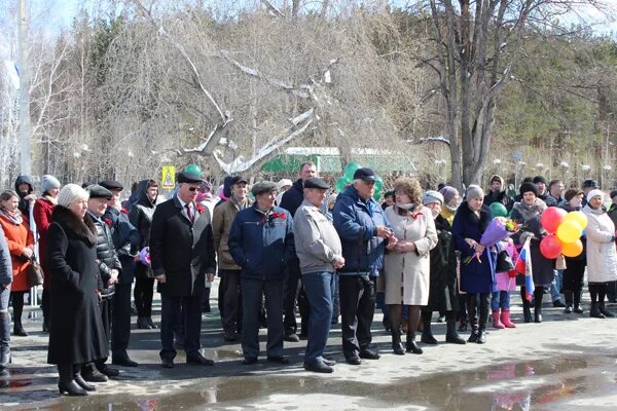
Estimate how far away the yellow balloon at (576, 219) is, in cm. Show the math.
Edge pixels: (566, 214), (587, 224)
Physical size ≈ 30.4 cm
Apparent size = √((587 - 566)² + (224 - 214)²) = 23 px
Focal length ≈ 900 px
Distance from the camera = focal length × physical size / apparent size = 900 × 30.4 / 23 = 1189.6 cm
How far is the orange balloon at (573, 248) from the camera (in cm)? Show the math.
Edge pixels: (561, 248), (583, 248)
Physical size ≈ 28.9 cm
Apparent size = 583 - 561 = 22 px
Distance from the camera = focal length × physical size / apparent size = 900 × 28.9 / 22 = 1182.3 cm
